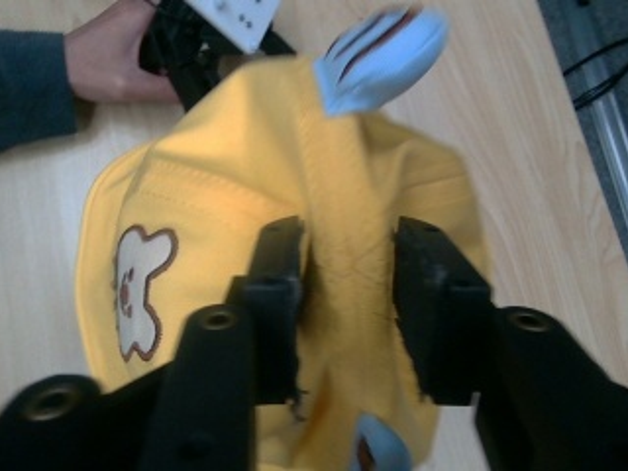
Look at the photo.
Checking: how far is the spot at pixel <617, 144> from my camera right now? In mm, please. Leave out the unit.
1176
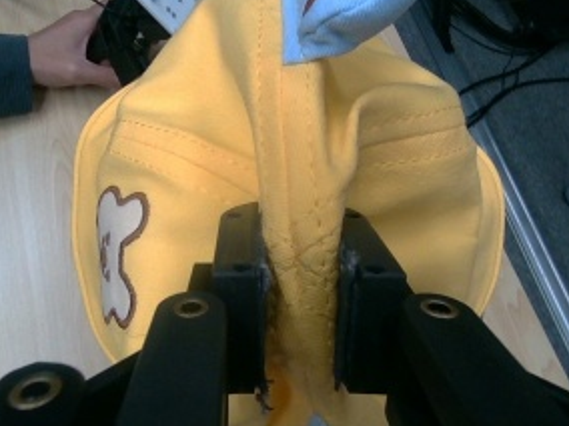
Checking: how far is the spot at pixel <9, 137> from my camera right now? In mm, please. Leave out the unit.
447
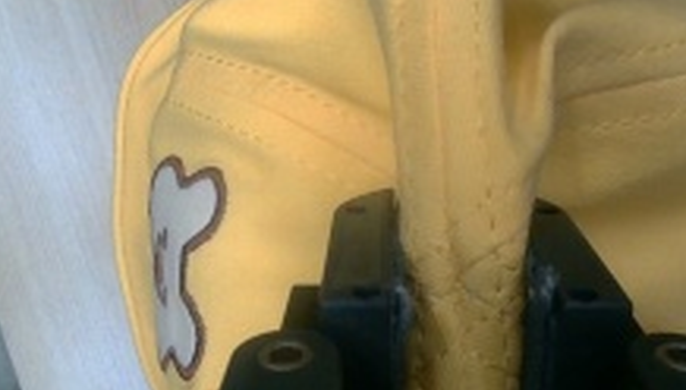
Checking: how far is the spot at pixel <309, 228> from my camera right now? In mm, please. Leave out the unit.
118
